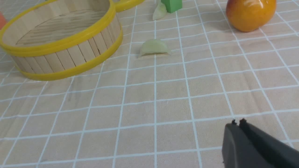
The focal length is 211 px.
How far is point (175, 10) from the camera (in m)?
0.50
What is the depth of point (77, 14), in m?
0.50
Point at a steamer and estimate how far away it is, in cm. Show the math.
Pixel: (61, 42)
Edge pixels: (8, 54), (118, 20)
Span in the image = √((118 - 8)² + (54 - 20)²) = 115 px
Physical span ≈ 20.4 cm
Distance from the camera = focal length · physical span / span in the image = 211 · 20.4 / 115 = 37.4 cm
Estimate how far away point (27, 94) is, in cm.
36.8
